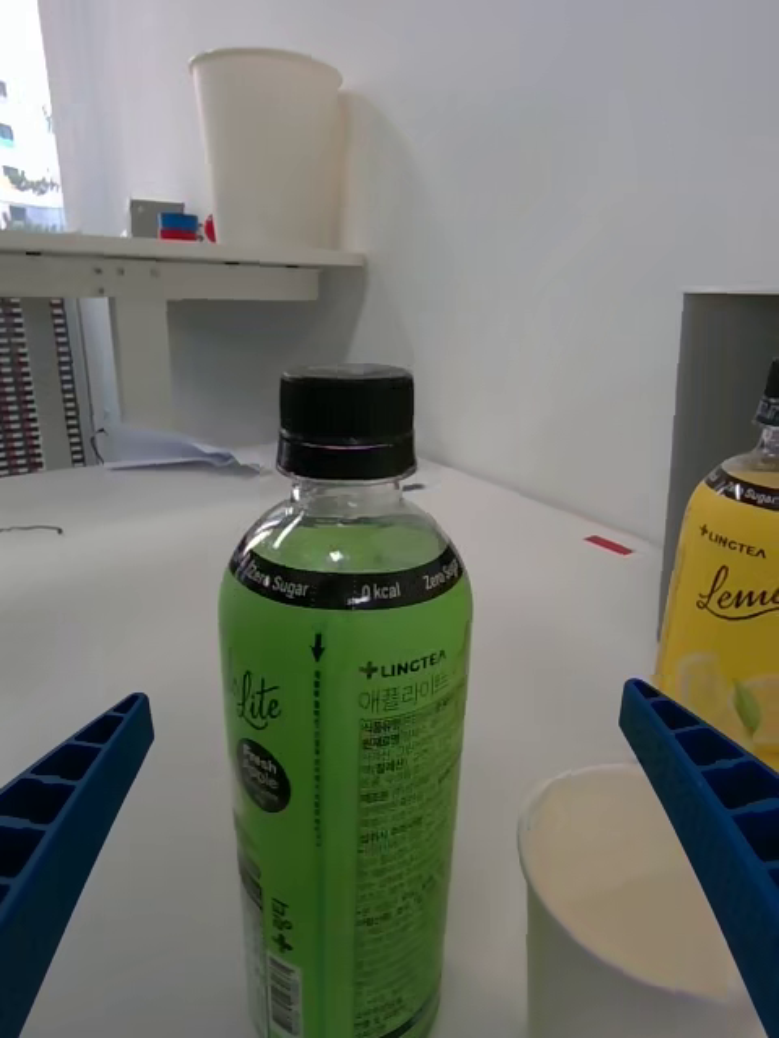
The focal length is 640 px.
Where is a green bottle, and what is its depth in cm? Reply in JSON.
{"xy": [346, 714], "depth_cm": 13.5}
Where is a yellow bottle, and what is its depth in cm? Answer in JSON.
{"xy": [726, 617], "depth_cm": 20.9}
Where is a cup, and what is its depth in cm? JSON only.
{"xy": [625, 909], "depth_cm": 16.6}
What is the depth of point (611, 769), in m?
0.201
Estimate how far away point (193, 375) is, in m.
1.558
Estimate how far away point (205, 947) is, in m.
0.228
